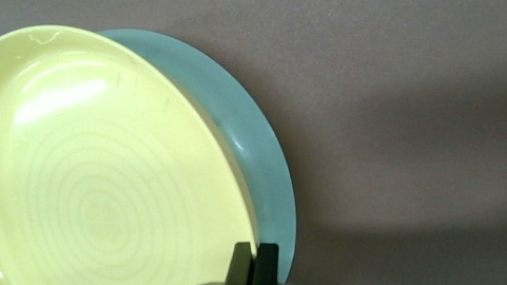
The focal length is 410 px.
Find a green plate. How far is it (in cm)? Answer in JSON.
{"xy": [257, 146], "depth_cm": 18.1}
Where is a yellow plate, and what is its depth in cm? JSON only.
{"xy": [93, 193], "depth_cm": 19.9}
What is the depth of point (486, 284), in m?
0.163
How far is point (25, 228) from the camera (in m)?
0.218
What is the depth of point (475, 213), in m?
0.161
